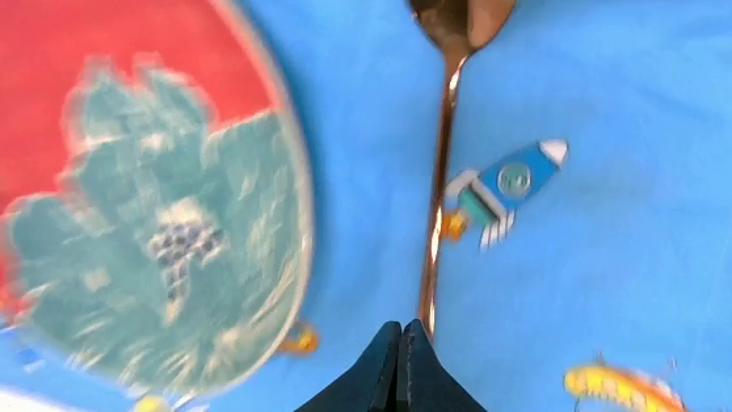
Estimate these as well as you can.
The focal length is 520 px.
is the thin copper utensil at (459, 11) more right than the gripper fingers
Yes.
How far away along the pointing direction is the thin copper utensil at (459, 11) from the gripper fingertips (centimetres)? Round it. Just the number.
9
